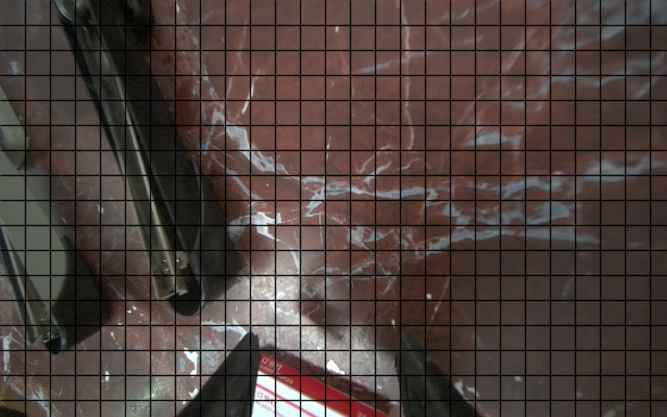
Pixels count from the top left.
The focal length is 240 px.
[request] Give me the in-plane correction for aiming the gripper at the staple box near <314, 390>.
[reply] left 0.4 centimeters; down 3.1 centimeters
